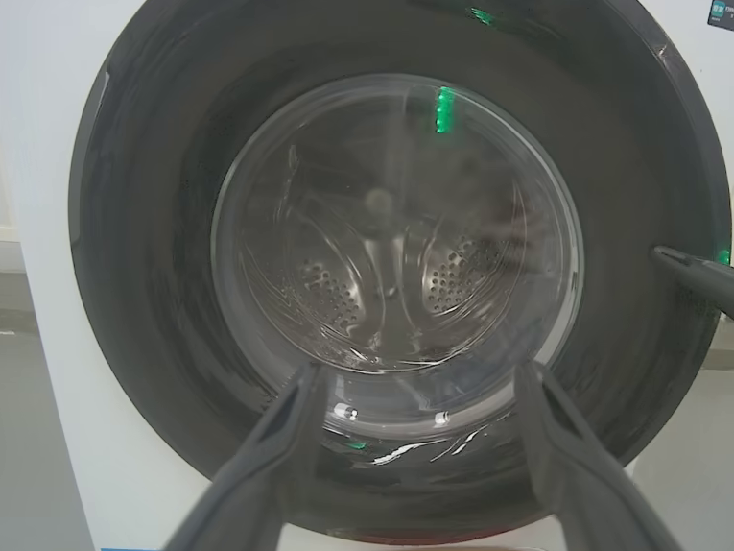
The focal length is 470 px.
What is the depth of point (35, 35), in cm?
31.4
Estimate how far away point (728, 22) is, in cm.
36.1
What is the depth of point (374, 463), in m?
0.452
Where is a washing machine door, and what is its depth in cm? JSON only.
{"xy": [629, 203], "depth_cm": 36.4}
